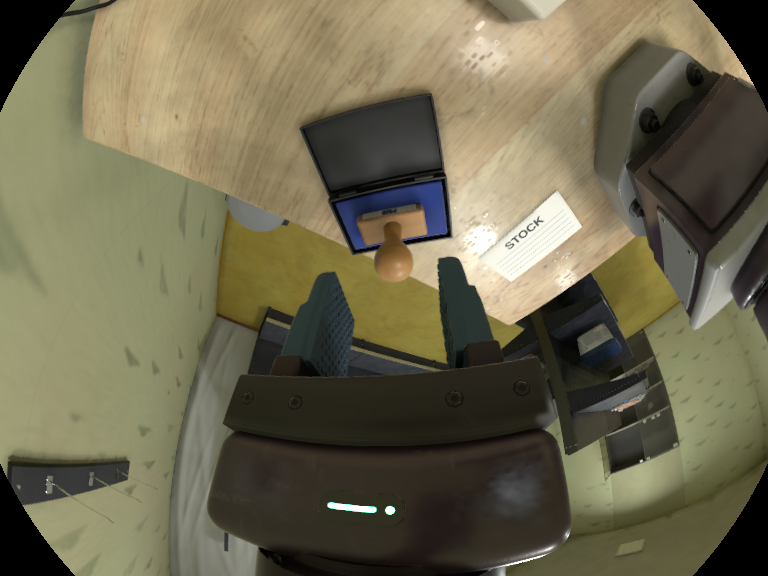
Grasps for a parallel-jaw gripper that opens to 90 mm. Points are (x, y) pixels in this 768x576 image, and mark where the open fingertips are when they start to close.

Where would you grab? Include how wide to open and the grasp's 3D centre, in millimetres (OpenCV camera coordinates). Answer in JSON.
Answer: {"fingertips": [[369, 266], [430, 250]], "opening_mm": 56, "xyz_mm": [13, -25, 217]}

